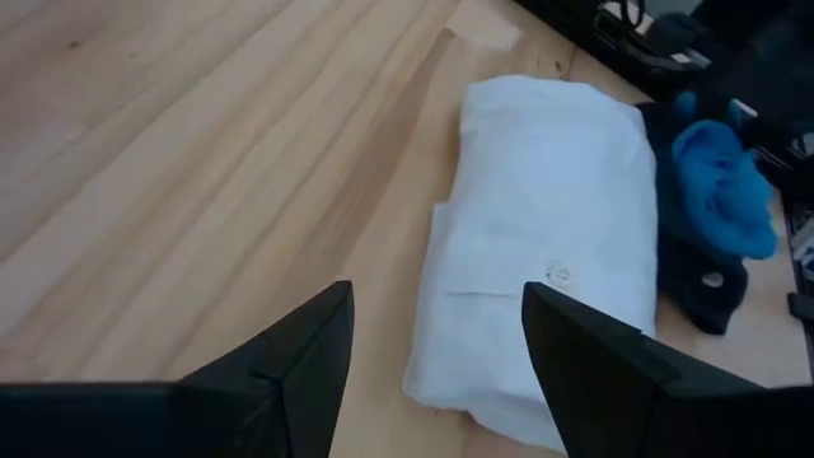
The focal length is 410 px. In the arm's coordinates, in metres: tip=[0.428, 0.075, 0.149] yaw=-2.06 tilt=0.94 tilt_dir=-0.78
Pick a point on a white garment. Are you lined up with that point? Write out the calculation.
White garment: at (547, 220)
Going straight down, the gripper lands at: (331, 393)
Offset right in the image ~ 0.094 m
Offset up in the image ~ 0.083 m
Image right, in the arm's axes = (cos(yaw), sin(yaw)) = (cos(-2.06), sin(-2.06)) = (-0.470, -0.883)
Image up, in the arm's axes = (-sin(yaw), cos(yaw)) = (0.883, -0.470)
Move = offset right * image right + offset up * image up = 0.094 * (-0.470, -0.883) + 0.083 * (0.883, -0.470) = (0.029, -0.122) m
Goal = tip + move = (0.428, 0.075) + (0.029, -0.122) = (0.457, -0.047) m
Distance to move = sqrt(0.029**2 + (-0.122)**2) = 0.125 m
Lined up (within 0.02 m)? 0.125 >= 0.02, so no
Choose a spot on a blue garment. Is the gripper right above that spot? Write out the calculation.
Blue garment: at (725, 188)
Going straight down, the gripper lands at: (331, 393)
Offset right in the image ~ 0.273 m
Offset up in the image ~ 0.152 m
Image right, in the arm's axes = (cos(yaw), sin(yaw)) = (cos(-2.06), sin(-2.06)) = (-0.470, -0.883)
Image up, in the arm's axes = (-sin(yaw), cos(yaw)) = (0.883, -0.470)
Move = offset right * image right + offset up * image up = 0.273 * (-0.470, -0.883) + 0.152 * (0.883, -0.470) = (0.006, -0.312) m
Goal = tip + move = (0.428, 0.075) + (0.006, -0.312) = (0.434, -0.237) m
Distance to move = sqrt(0.006**2 + (-0.312)**2) = 0.312 m
Lined up (within 0.02 m)? 0.312 >= 0.02, so no
